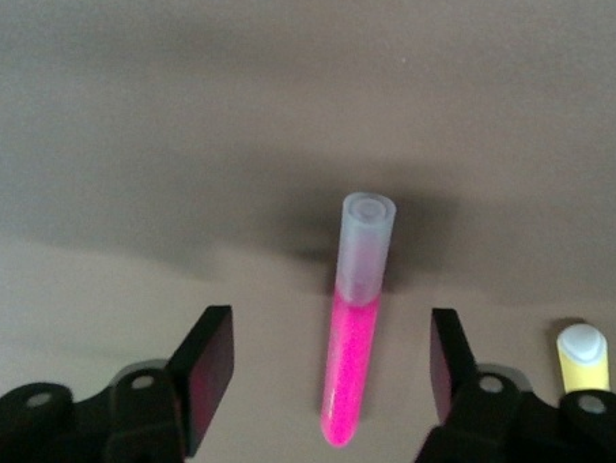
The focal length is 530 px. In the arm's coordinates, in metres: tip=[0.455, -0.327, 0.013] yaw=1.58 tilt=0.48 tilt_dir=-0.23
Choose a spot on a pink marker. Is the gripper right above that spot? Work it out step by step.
Pink marker: at (348, 366)
Going straight down, the gripper lands at: (336, 315)
Error right in the picture: about 0.003 m
Error up in the picture: about -0.029 m
Picture right, in the arm's axes = (cos(yaw), sin(yaw)) = (cos(1.58), sin(1.58)) = (-0.009, 1.000)
Picture up, in the arm's axes = (-sin(yaw), cos(yaw)) = (-1.000, -0.009)
Move = error right * picture right + error up * picture up = 0.003 * (-0.009, 1.000) + (-0.029) * (-1.000, -0.009) = (0.029, 0.003) m
Goal = tip + move = (0.455, -0.327) + (0.029, 0.003) = (0.484, -0.324) m
Length of the move = sqrt(0.029^2 + 0.003^2) = 0.029 m
Lined up (within 0.02 m)? 0.029 >= 0.02, so no
